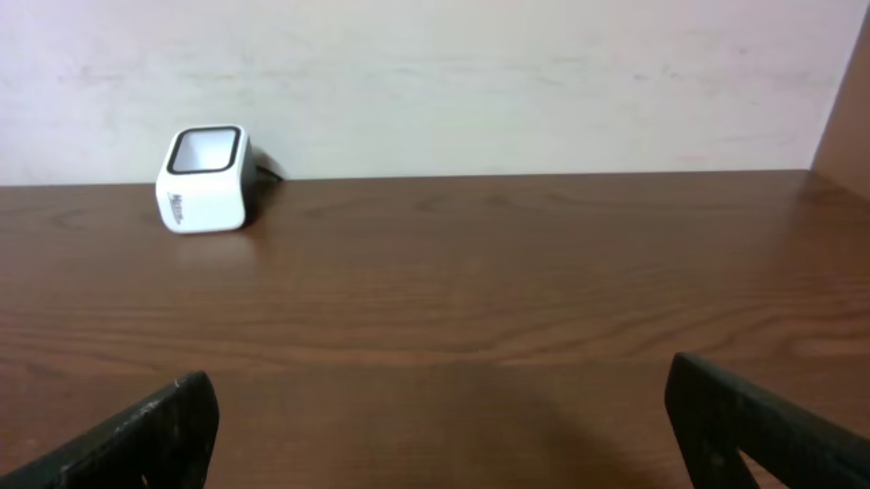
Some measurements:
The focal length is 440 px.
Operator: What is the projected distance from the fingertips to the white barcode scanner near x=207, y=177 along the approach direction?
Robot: About 37.6 centimeters, forward only.
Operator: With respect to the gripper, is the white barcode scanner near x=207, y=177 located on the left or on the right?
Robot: Easy: left.
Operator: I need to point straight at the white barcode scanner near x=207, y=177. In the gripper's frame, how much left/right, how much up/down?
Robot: Shift 23.8 centimeters to the left and 5.8 centimeters down.
